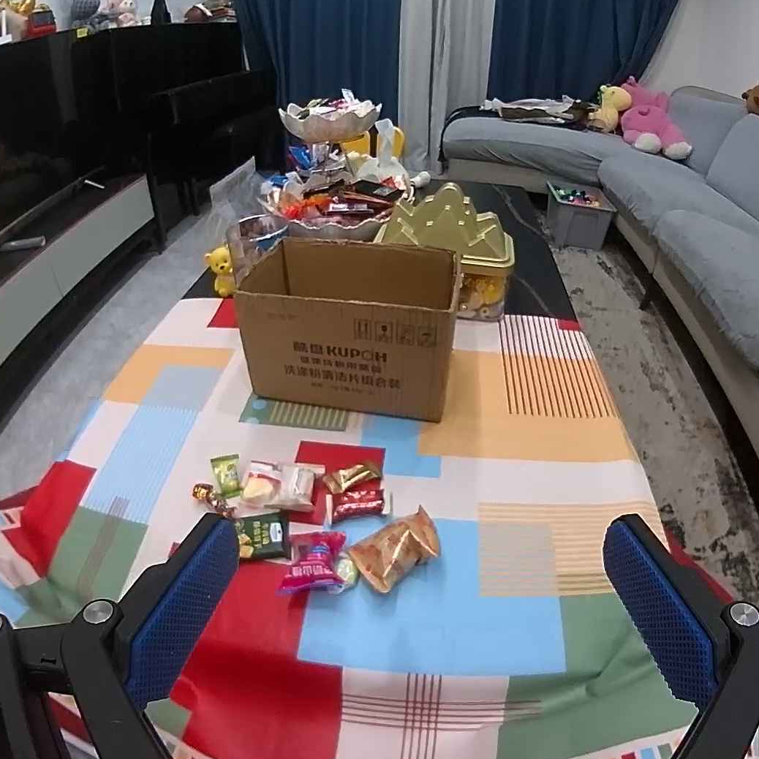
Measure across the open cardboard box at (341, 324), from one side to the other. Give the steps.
Physical size ≈ 20.6 cm
Opposite edges: (332, 408), (352, 241)
Size in the image = sqrt((352 - 332)^2 + (408 - 241)^2) = 168 px
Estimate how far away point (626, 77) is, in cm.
210.5
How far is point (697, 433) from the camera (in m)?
1.04
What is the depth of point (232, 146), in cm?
184.9
